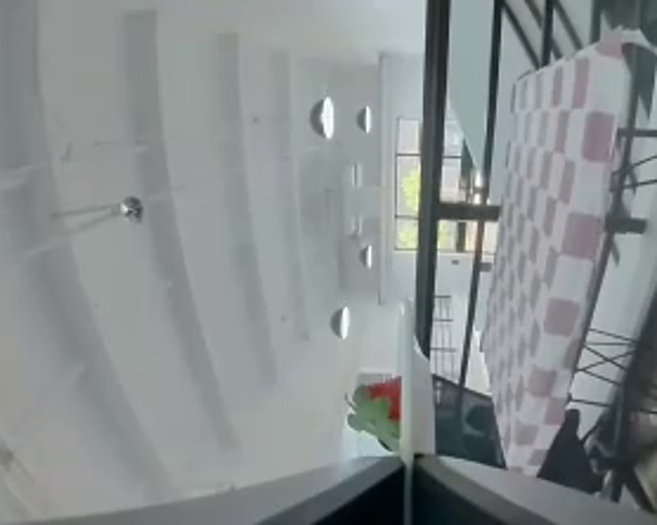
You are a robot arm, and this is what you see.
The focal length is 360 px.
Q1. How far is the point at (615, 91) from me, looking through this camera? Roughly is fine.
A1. Around 18 in.

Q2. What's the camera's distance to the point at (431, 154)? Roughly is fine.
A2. Around 49 in.

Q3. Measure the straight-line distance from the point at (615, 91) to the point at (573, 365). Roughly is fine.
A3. Around 24 in.

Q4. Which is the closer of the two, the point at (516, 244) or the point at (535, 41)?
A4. The point at (516, 244).

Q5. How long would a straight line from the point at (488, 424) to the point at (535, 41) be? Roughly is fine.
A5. Around 102 in.

